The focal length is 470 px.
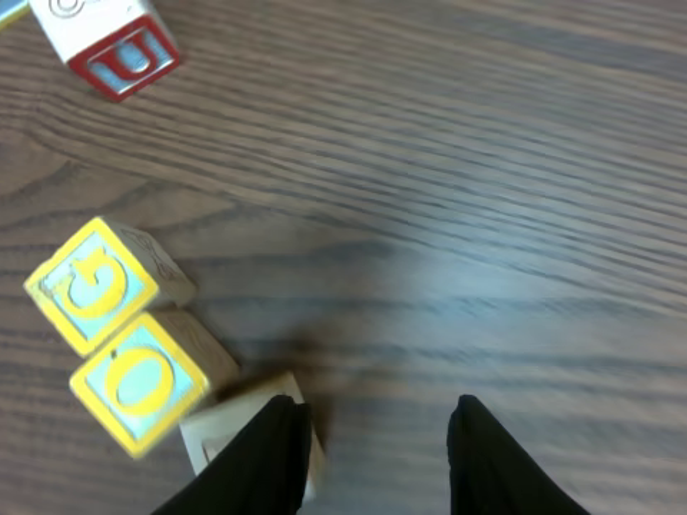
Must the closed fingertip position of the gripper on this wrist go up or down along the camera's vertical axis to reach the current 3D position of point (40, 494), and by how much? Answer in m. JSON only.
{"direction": "down", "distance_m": 0.046}

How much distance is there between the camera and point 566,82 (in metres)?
0.163

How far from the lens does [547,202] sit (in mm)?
159

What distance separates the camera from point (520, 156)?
0.161 m

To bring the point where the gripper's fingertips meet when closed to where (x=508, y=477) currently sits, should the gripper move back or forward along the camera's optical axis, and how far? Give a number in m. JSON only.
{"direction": "back", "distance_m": 0.033}

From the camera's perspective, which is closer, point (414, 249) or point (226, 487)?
point (226, 487)

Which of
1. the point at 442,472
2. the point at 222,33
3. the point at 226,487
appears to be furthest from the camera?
the point at 222,33

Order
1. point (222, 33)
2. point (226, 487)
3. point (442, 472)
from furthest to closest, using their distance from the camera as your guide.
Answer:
point (222, 33), point (442, 472), point (226, 487)

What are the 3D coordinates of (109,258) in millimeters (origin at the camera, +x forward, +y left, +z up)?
(135, 66, 0)

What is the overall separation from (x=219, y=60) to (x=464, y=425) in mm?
151

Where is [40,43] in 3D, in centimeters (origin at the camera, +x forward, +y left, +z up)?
(17.7, 11.3, 8.0)

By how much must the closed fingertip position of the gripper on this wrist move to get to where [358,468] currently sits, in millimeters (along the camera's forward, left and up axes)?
(59, -2, -36)

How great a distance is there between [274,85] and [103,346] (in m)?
0.104

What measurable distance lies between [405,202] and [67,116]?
0.127 m

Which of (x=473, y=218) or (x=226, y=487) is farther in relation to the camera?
(x=473, y=218)

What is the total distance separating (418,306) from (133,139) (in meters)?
0.118

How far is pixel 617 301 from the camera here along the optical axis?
15.4 cm

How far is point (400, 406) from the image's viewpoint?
15.5cm

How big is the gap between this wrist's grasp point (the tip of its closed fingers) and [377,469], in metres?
0.069

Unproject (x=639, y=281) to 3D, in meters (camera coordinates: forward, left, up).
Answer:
(0.154, -0.101, -0.008)

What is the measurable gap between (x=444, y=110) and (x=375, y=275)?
64 mm

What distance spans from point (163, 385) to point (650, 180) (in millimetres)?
171

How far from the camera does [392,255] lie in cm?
16.0

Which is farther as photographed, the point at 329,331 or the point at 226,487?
the point at 329,331

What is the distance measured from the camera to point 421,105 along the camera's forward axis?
165 millimetres

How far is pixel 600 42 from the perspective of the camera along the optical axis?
0.164m

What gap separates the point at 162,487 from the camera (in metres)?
0.157
